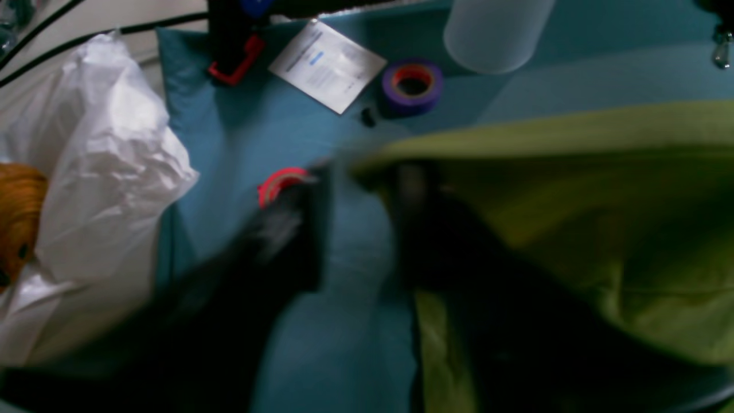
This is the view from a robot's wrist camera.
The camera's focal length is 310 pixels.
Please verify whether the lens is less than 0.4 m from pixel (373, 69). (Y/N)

Y.

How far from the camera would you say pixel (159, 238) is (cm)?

24.7 cm.

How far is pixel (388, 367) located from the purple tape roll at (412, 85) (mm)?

231 mm.

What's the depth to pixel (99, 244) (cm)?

19.7 cm.

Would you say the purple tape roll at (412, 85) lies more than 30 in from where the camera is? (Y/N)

N.

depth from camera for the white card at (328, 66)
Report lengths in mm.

303 mm.

